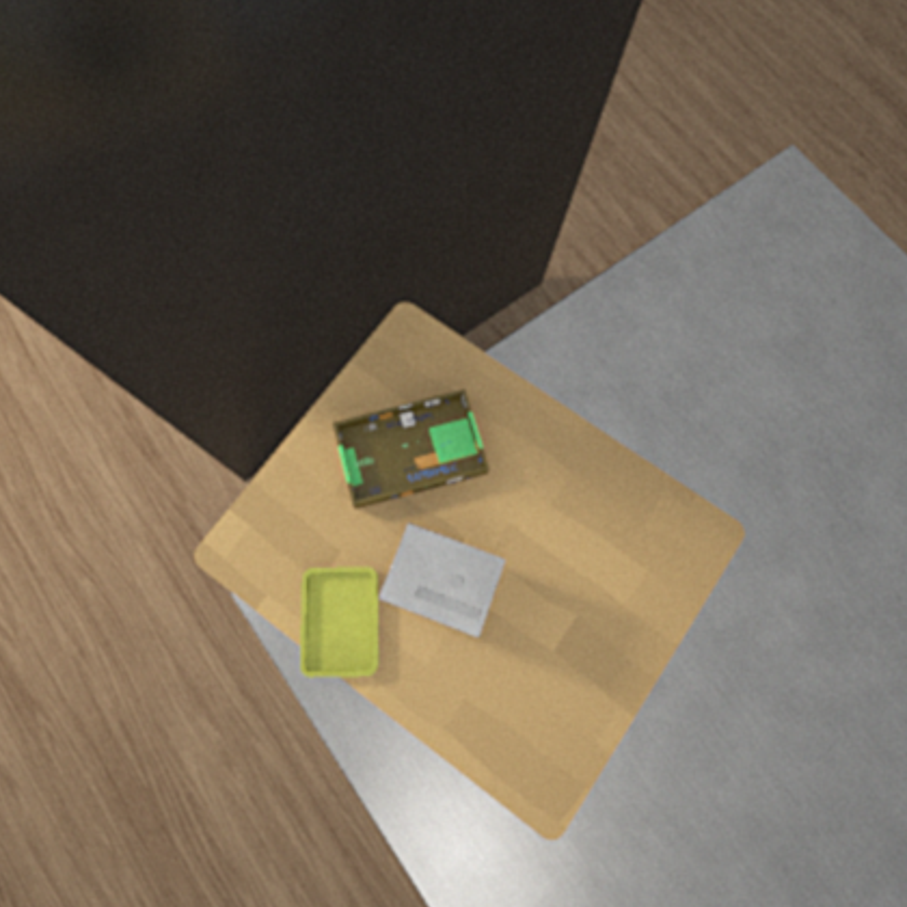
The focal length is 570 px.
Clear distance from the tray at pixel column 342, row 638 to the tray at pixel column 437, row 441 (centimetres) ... 7
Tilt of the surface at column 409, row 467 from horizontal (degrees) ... 0
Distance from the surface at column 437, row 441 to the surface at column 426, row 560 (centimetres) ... 16
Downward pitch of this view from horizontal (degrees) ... 73
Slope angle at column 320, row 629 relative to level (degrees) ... 0
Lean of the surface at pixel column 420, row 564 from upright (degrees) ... 90
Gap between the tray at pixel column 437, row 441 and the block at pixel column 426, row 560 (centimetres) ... 4
